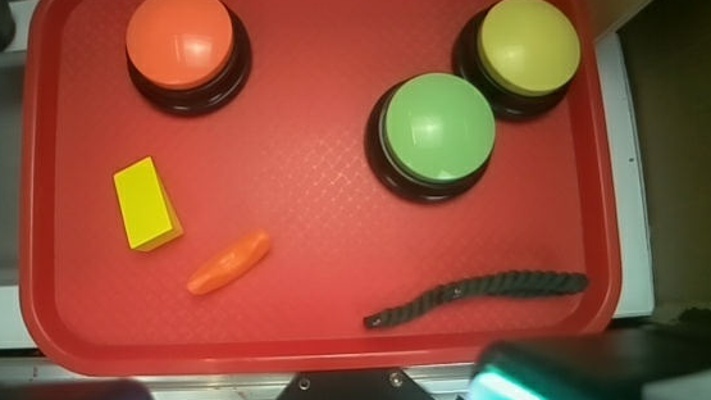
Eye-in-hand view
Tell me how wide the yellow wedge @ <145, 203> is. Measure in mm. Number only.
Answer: 36
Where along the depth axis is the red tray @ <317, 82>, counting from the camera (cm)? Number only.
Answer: 30.1
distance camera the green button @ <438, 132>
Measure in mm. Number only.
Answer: 265
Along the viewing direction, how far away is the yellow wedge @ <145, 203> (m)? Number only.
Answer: 0.282
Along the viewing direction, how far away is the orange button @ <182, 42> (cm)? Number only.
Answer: 26.7
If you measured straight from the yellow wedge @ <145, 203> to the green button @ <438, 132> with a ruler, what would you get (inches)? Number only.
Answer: 7.8
